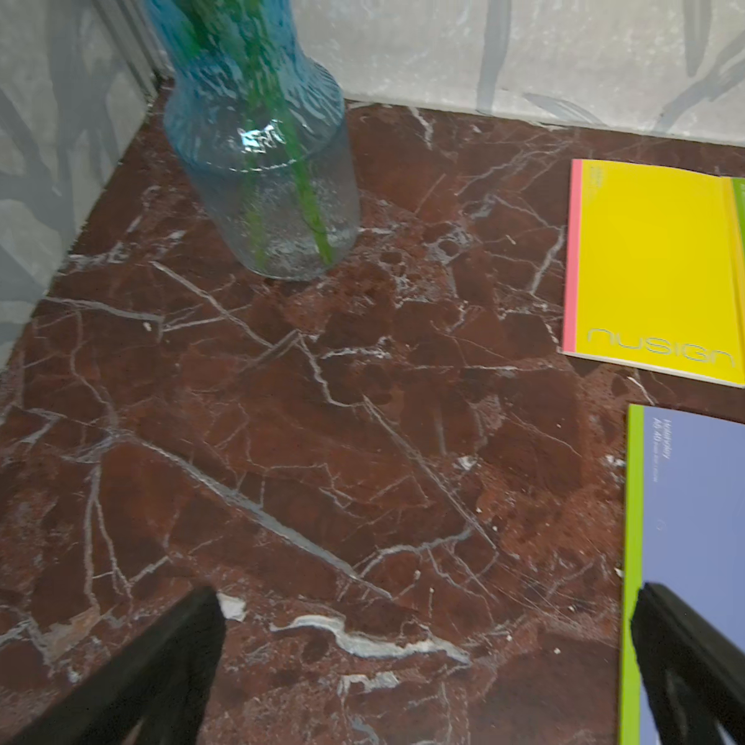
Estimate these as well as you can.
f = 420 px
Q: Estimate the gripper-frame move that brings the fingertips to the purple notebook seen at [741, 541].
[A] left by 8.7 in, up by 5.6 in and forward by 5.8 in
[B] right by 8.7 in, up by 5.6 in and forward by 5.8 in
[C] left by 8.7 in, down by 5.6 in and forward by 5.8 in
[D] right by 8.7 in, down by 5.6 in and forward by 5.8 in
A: [D]
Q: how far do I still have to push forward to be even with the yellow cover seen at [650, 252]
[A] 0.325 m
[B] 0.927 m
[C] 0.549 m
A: [A]
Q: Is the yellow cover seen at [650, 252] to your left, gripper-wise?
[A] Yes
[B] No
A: [B]
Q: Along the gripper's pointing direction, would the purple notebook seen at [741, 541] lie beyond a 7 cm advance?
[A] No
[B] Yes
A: [B]
